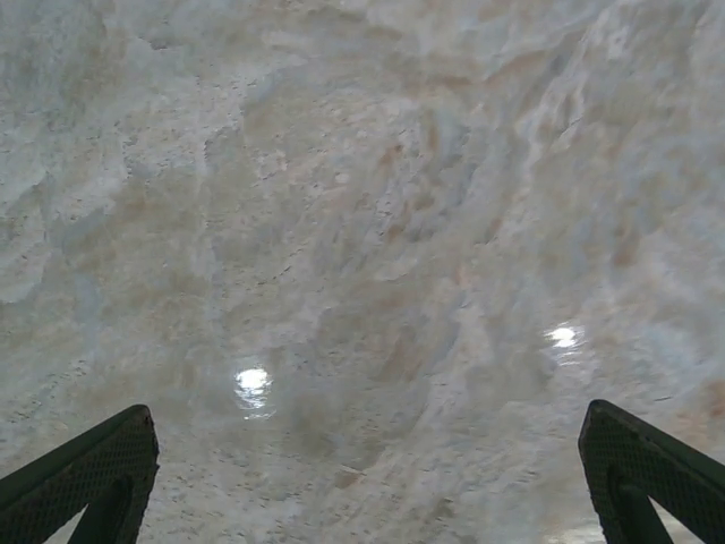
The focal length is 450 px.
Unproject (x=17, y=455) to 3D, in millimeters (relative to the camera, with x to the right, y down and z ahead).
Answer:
(-125, 65, 159)

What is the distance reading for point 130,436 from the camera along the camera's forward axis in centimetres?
8.6

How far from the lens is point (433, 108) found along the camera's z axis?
0.619 feet

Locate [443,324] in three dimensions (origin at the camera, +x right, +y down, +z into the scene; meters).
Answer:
(0.031, 0.018, 0.165)

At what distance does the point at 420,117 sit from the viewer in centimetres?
18.8

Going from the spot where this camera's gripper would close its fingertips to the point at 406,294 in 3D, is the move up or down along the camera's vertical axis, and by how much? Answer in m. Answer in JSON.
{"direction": "up", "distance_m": 0.026}

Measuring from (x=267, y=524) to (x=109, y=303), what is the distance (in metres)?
0.102

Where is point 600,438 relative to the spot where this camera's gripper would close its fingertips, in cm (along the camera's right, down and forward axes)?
(4.6, -0.1, -0.8)

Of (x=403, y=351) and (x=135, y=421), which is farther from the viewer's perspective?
(x=403, y=351)

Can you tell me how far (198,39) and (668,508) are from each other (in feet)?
0.766

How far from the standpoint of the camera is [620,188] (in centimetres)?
17.6

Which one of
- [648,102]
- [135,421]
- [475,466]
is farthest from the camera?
[648,102]

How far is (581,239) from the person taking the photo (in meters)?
0.171

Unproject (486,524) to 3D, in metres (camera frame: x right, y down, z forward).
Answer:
(0.042, 0.083, 0.147)

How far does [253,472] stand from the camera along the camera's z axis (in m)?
0.155

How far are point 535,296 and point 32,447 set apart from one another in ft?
0.634

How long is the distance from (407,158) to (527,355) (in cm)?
9.1

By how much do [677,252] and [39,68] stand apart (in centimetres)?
28.6

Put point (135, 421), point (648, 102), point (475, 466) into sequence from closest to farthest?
point (135, 421) < point (475, 466) < point (648, 102)

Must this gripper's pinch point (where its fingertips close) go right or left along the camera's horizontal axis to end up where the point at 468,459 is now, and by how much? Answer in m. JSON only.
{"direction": "right", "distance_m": 0.036}

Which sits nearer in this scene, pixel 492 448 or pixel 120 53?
pixel 492 448

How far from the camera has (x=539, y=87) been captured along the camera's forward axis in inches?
7.45

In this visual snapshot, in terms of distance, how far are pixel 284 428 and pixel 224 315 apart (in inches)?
1.89

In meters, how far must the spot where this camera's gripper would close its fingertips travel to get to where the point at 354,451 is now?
0.066

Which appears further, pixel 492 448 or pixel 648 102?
pixel 648 102

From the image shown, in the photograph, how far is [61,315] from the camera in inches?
6.78

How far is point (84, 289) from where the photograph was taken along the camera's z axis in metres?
0.174
